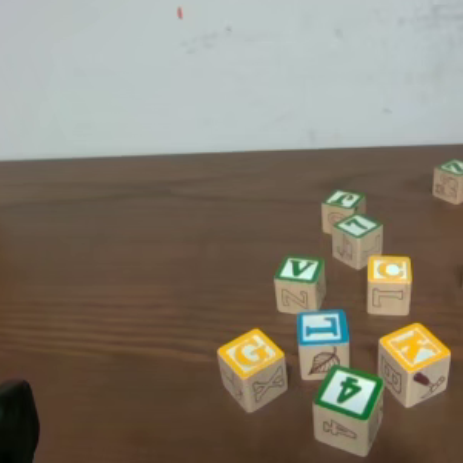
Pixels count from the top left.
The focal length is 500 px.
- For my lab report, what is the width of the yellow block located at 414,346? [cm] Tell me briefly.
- It measures about 2.7 cm.
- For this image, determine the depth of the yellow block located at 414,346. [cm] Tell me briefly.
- Close to 28.5 cm.
